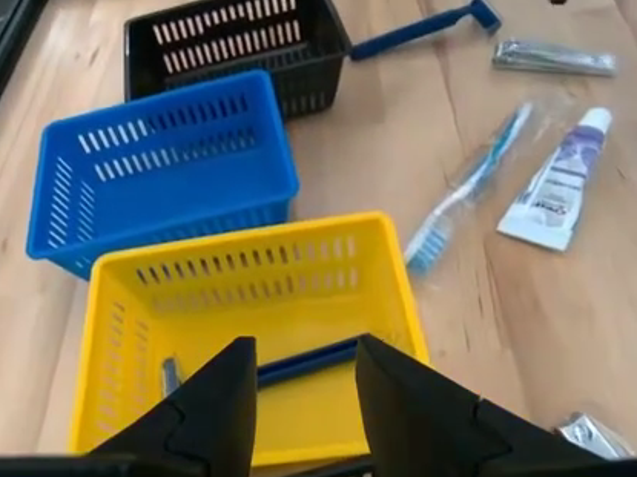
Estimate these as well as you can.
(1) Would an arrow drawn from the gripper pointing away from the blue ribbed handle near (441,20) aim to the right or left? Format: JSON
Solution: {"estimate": "left"}
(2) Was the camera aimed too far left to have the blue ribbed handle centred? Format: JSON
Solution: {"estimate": "yes"}
